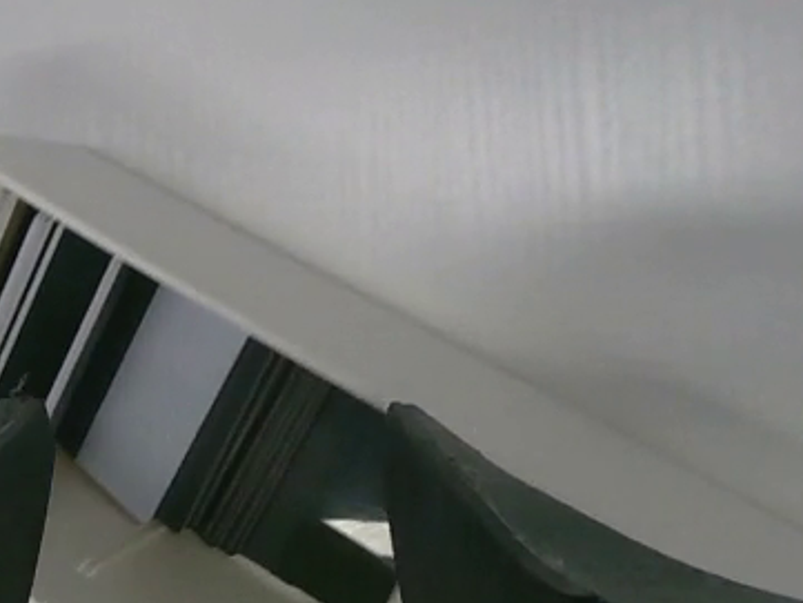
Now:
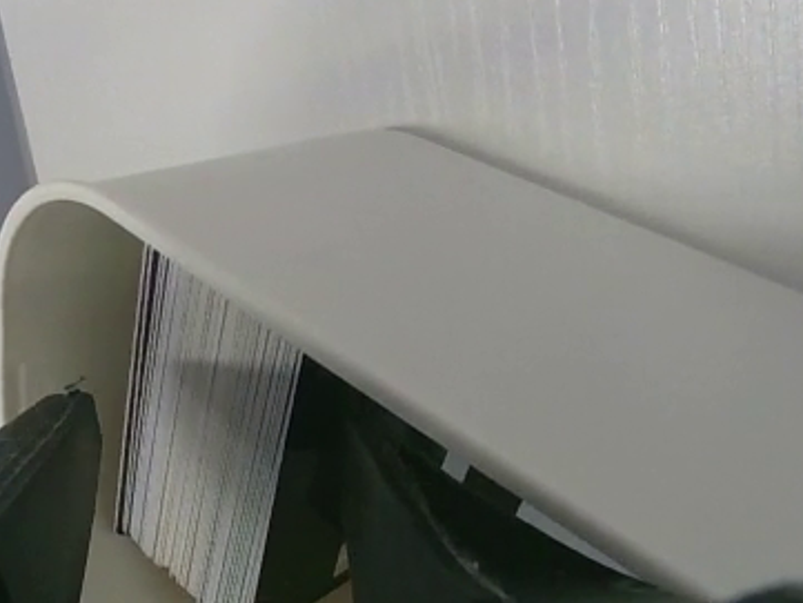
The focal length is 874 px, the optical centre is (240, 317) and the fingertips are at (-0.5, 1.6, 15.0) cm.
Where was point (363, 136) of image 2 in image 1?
[68, 146]
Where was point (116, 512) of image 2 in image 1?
out of view
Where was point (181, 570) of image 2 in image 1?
out of view
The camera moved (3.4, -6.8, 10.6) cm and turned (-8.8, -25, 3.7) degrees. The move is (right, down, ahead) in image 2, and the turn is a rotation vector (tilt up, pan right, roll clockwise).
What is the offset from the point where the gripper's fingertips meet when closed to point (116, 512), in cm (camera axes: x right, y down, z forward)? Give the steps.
Same point in image 1: out of view, so can't triangulate
Depth ≈ 19.6 cm
Right of the camera = (x - centre x) × depth / focal length = (116 - 240) × 19.6 / 874 = -2.8 cm
Down from the camera = (y - centre y) × depth / focal length = (512 - 317) × 19.6 / 874 = 4.4 cm
Offset = (right, down, depth) - fingertips = (-2.8, 4.4, 19.6) - (-0.5, 1.6, 15.0) = (-2.3, 2.8, 4.6) cm
Between the fingers? no
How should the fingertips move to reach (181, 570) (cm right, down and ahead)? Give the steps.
Same point in image 1: out of view, so can't triangulate
Depth ≈ 18.6 cm
Right of the camera = (x - centre x) × depth / focal length = (181 - 240) × 18.6 / 874 = -1.3 cm
Down from the camera = (y - centre y) × depth / focal length = (570 - 317) × 18.6 / 874 = 5.4 cm
Offset = (right, down, depth) - fingertips = (-1.3, 5.4, 18.6) - (-0.5, 1.6, 15.0) = (-0.8, 3.8, 3.6) cm
Between the fingers? no
